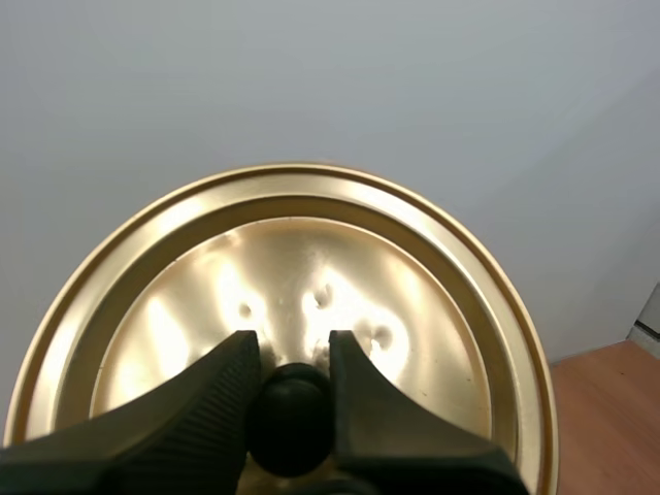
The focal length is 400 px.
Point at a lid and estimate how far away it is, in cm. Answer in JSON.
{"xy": [413, 290], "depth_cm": 14.6}
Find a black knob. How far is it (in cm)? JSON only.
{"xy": [291, 418], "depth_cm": 11.2}
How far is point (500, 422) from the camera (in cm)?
13.3
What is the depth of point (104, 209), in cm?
29.0
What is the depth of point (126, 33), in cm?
24.4
